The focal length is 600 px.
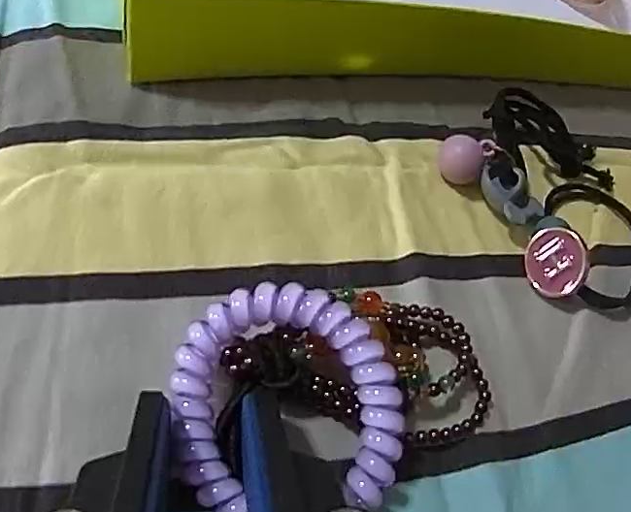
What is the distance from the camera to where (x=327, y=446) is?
0.130 m

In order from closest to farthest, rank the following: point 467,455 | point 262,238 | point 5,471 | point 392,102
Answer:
point 5,471
point 467,455
point 262,238
point 392,102

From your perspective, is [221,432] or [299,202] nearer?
[221,432]

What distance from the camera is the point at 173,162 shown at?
164mm

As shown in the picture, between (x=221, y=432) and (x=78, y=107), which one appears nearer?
(x=221, y=432)

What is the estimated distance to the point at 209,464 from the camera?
11.5 centimetres

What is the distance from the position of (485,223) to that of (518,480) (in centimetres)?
7.8

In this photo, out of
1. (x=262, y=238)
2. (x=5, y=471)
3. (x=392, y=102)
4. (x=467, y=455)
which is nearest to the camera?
(x=5, y=471)

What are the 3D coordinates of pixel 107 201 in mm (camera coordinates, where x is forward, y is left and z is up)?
(152, 55, 15)

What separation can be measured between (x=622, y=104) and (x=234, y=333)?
0.217 meters

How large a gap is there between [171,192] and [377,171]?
0.063 meters

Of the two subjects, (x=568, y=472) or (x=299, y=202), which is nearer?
(x=568, y=472)

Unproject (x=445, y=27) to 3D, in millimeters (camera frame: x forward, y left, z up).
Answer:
(191, -47, 77)

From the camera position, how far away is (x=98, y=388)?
12.5 centimetres

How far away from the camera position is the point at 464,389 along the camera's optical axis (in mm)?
147

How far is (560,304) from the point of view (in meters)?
0.171

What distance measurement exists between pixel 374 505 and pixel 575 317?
0.296ft

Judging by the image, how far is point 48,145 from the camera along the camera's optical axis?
15.7 centimetres

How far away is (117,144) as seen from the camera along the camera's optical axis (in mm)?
164

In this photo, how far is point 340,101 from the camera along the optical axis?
7.67 inches

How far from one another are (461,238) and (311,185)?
0.155 feet

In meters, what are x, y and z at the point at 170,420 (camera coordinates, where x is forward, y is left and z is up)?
(0.113, 0.028, -0.033)

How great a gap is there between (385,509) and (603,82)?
0.211 m
